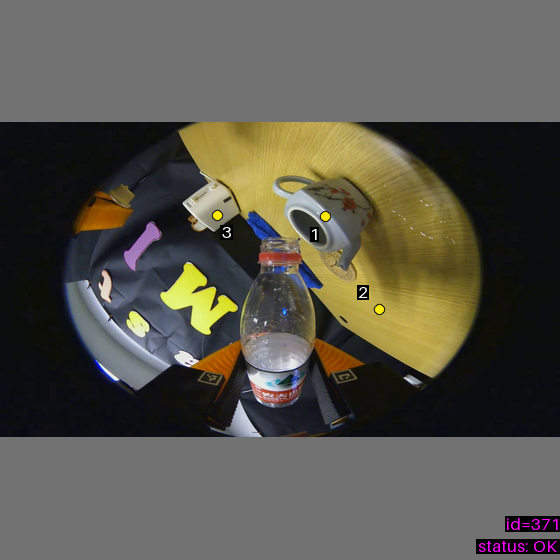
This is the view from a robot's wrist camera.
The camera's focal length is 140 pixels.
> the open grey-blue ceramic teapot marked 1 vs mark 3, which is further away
mark 3
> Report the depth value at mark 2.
21.0 cm
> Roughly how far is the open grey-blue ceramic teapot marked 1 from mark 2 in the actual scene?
23.6 cm
